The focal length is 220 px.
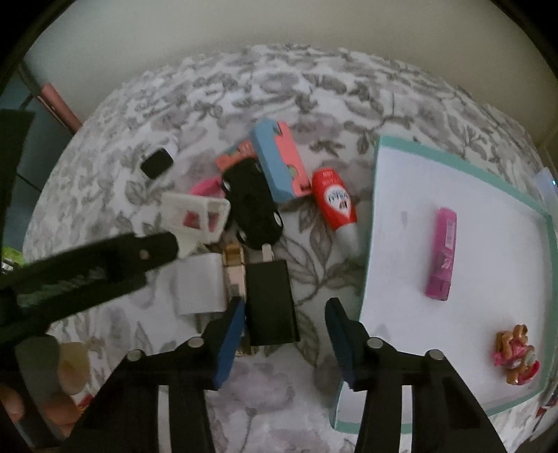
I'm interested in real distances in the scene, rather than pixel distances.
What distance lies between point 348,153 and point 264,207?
10.5 cm

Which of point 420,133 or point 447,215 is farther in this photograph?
point 420,133

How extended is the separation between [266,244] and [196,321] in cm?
8.7

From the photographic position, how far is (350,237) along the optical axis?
14.9 centimetres

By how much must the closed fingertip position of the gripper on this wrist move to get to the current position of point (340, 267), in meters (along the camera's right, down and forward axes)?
(0.043, -0.020, 0.030)

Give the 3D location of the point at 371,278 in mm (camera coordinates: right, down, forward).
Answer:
(66, 25, 150)

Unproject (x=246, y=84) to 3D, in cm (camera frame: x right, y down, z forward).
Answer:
(-5.5, -24.0, 25.1)

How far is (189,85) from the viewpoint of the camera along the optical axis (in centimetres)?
28.9

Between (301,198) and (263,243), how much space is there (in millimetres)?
54

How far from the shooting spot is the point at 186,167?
212 mm

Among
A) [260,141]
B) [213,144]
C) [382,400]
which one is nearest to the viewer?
[382,400]

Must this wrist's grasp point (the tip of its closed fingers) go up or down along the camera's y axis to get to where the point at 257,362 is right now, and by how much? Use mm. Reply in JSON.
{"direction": "down", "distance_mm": 52}

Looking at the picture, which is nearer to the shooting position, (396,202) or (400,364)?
(400,364)

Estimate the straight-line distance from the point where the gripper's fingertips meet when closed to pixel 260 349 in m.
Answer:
0.05

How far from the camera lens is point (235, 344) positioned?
9.1 cm

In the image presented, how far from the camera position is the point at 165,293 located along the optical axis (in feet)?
0.56

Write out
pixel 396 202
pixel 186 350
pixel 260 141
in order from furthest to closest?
pixel 396 202 → pixel 260 141 → pixel 186 350

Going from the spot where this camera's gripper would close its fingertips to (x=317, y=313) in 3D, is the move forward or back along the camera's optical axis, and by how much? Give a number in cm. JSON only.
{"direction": "forward", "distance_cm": 2.1}

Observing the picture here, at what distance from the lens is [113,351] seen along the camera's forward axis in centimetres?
15.5

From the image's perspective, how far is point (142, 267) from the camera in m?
0.09

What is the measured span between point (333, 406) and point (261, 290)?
0.10 meters

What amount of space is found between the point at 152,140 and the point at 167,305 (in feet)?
0.78

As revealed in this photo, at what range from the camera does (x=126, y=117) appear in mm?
300

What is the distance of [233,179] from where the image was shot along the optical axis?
0.16m

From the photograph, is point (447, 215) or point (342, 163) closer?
point (447, 215)

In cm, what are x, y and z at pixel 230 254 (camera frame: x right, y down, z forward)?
(-3.9, 0.7, 15.5)
